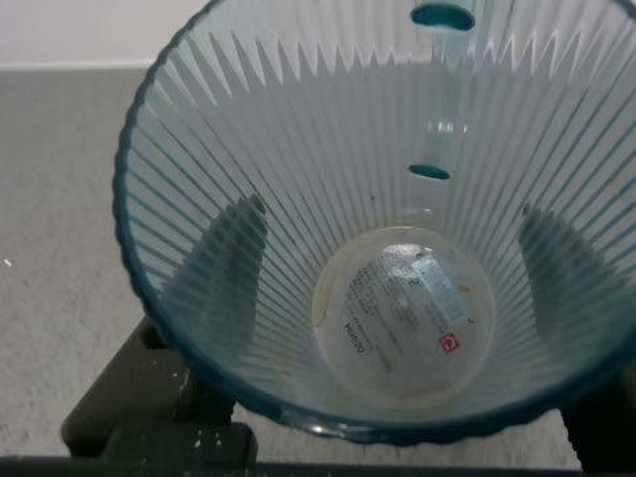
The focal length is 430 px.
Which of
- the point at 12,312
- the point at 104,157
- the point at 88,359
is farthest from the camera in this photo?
the point at 104,157

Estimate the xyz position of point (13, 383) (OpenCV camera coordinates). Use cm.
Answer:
(-24.2, 11.6, 35.9)

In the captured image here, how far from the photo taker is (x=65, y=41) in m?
0.574

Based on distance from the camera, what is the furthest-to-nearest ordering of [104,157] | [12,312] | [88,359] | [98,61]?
[98,61], [104,157], [12,312], [88,359]

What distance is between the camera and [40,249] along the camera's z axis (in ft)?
1.453

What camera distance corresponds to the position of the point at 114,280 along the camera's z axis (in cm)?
39.3

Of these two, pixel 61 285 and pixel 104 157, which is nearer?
pixel 61 285

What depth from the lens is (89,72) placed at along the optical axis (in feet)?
2.001

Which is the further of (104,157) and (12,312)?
(104,157)

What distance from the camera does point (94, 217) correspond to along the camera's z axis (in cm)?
44.8

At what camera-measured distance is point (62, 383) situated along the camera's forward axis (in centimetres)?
34.6

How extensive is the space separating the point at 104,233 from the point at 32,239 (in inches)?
3.42

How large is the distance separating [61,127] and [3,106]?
0.150 m

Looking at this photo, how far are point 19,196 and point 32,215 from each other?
0.046 m

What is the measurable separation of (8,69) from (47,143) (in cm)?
23.0

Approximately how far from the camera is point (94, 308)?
38.0 cm

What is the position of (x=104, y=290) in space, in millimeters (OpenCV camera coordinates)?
(-186, 46, 389)

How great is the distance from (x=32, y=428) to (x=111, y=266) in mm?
137

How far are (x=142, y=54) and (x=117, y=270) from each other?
0.301 m

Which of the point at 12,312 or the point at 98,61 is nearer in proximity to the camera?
the point at 12,312

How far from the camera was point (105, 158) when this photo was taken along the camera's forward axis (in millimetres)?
501

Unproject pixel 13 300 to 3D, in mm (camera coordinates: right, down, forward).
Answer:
(-278, 57, 413)

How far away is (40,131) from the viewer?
572mm
